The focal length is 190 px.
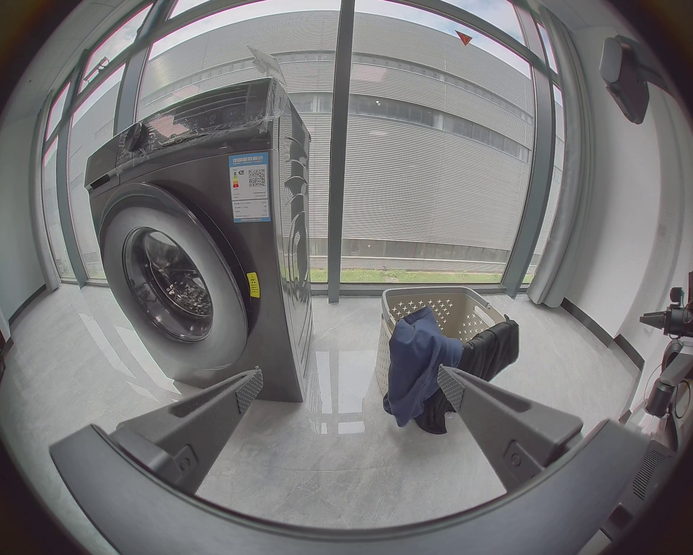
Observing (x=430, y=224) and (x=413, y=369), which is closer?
(x=413, y=369)

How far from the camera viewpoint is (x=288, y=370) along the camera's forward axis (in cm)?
46.7

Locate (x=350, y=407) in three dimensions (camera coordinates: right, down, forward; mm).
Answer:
(15, 448, 570)

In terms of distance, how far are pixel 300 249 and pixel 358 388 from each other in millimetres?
535

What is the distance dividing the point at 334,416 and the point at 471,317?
1.971ft

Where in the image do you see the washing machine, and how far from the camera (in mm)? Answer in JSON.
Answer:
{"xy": [209, 246], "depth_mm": 253}

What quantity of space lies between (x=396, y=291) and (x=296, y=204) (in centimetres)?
40.3

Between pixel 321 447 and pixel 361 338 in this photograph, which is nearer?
pixel 321 447

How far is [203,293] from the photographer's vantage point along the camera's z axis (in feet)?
1.337

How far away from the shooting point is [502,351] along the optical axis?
421 mm

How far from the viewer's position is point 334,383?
652 millimetres

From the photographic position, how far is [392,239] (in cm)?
115.6

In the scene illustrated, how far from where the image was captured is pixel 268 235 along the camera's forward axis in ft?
0.983

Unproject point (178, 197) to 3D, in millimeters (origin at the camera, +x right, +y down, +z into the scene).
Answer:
(-285, -136, 240)

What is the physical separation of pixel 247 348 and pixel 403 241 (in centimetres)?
104.7

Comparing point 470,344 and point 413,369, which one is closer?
point 413,369

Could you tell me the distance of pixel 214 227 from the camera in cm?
27.6

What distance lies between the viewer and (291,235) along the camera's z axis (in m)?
0.397
